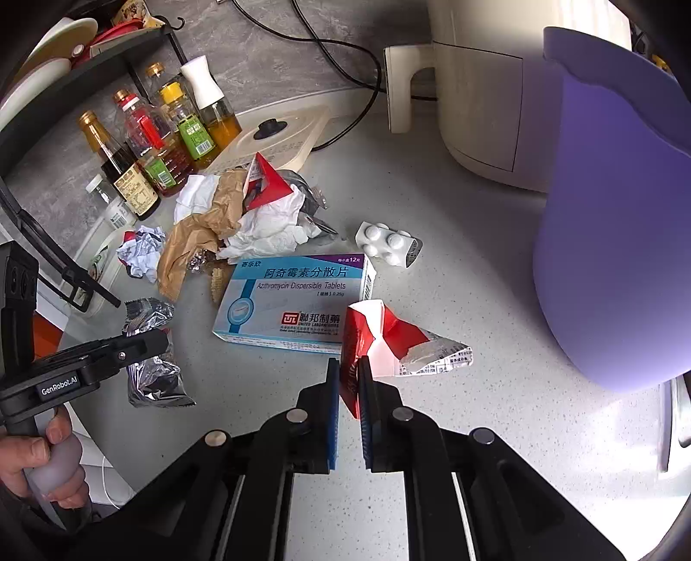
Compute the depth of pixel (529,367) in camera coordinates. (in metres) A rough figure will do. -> The depth is 0.13 metres.
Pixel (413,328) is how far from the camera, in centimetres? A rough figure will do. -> Maybe 14 centimetres.
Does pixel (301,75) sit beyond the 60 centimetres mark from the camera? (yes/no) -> no
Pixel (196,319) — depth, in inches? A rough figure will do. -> 8 inches.
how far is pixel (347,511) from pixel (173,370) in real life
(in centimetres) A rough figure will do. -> Best guess: 15 centimetres.
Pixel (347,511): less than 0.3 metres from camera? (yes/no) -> yes
